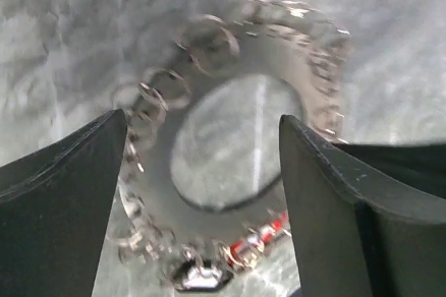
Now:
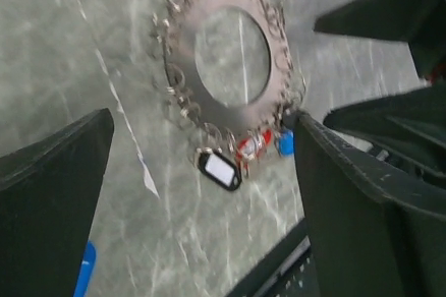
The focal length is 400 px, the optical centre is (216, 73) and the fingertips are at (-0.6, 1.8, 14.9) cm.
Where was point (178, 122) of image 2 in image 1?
[145, 249]
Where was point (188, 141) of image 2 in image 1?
[159, 264]
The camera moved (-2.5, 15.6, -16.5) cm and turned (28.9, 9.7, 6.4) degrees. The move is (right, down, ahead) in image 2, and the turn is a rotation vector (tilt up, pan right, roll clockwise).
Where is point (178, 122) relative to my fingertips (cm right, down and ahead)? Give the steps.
In image 1: (145, 249)
Lens distortion: small
Corrected for the turn = (145, 249) rotated by (-28.9, -9.7, -6.4) degrees = (60, 642)
Shift in y = 642 - 122 = 520 px
Pixels from centre = 642 - 73 = 569 px
Depth = (focal length * move down - pixels from centre * move ahead) / shift = (400 * 15.6 - 569 * (-16.5)) / 520 = (6240 - (-9388.5)) / 520 = 15628.5 / 520 = 30.1 cm
Right of the camera = (x - centre x) * depth / focal length = (178 - 216) * 30.1 / 400 = -2.9 cm
Down from the camera = (y - centre y) * depth / focal length = (122 - 73) * 30.1 / 400 = 3.7 cm
Offset = (right, down, depth) - fingertips = (-2.9, 3.7, 30.1) - (-0.6, 1.8, 14.9) = (-2.3, 1.9, 15.2) cm
Between the fingers? no
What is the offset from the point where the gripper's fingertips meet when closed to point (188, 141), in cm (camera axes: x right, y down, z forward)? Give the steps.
In image 1: (159, 264)
Lens distortion: small
Corrected for the turn = (159, 264) rotated by (-28.9, -9.7, -6.4) degrees = (83, 672)
Shift in y = 672 - 141 = 531 px
Pixels from centre = 672 - 73 = 599 px
Depth = (focal length * move down - pixels from centre * move ahead) / shift = (400 * 15.6 - 599 * (-16.5)) / 531 = (6240 - (-9883.5)) / 531 = 16123.5 / 531 = 30.4 cm
Right of the camera = (x - centre x) * depth / focal length = (188 - 216) * 30.4 / 400 = -2.1 cm
Down from the camera = (y - centre y) * depth / focal length = (141 - 73) * 30.4 / 400 = 5.2 cm
Offset = (right, down, depth) - fingertips = (-2.1, 5.2, 30.4) - (-0.6, 1.8, 14.9) = (-1.5, 3.4, 15.5) cm
Between the fingers? no
